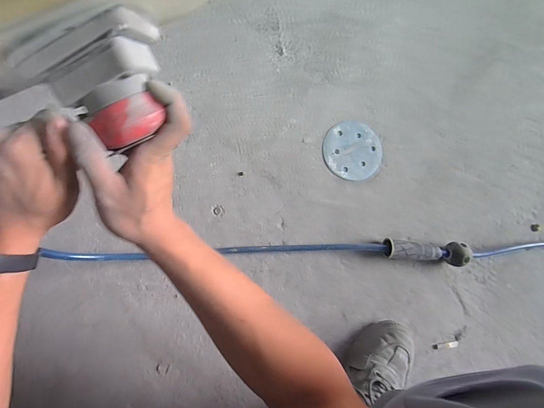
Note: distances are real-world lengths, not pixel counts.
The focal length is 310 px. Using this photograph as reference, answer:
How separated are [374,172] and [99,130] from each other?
0.522m

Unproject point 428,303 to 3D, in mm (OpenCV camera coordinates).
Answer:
(295, 190, 627)

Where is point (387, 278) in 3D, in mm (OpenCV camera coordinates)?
(217, 144, 619)

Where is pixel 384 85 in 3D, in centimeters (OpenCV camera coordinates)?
(22.4, -24.1, 65.6)

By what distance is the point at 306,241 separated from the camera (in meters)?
0.593

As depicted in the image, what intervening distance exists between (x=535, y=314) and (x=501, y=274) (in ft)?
0.354

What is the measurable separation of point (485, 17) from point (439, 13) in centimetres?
10.4

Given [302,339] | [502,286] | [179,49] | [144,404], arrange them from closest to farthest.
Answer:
[302,339]
[144,404]
[179,49]
[502,286]

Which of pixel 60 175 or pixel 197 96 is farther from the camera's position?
pixel 197 96

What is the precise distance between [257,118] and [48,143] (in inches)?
16.45

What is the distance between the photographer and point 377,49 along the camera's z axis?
0.662 meters

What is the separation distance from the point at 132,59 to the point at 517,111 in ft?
2.556

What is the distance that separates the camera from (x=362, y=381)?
0.522 metres

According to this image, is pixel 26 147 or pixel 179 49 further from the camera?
pixel 179 49

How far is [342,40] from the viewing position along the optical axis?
25.65 inches

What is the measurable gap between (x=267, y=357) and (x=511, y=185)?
0.654 metres

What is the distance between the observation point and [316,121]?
62.2 centimetres

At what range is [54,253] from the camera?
0.409 m

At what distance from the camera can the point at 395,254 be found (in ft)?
1.933

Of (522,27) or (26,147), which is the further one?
(522,27)

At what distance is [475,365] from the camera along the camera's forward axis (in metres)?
0.647

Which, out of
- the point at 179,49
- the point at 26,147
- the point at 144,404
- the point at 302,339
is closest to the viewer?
the point at 26,147

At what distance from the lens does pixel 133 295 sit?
20.34 inches
